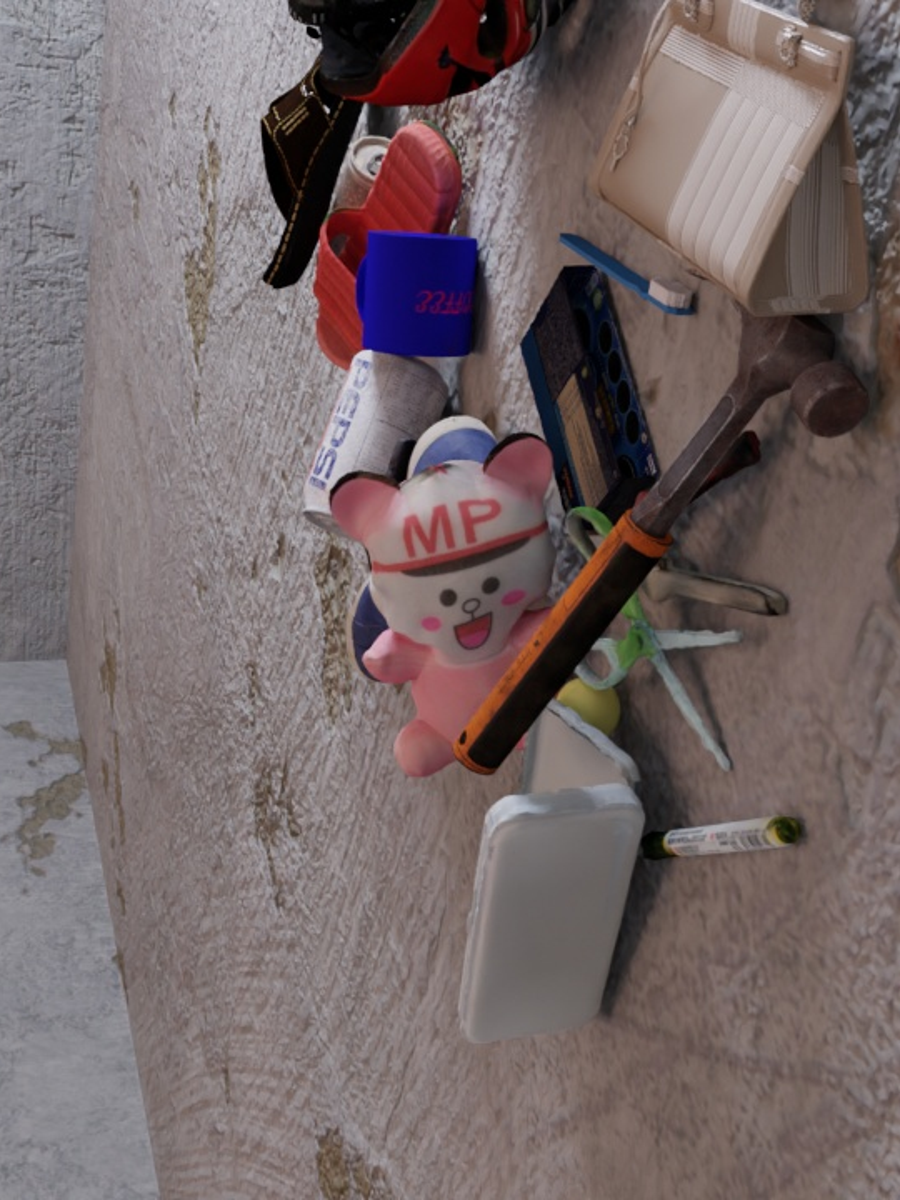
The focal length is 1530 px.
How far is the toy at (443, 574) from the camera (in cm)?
95.8
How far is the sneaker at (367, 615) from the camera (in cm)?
108.1
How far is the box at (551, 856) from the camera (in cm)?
93.1
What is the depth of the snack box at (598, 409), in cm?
92.7
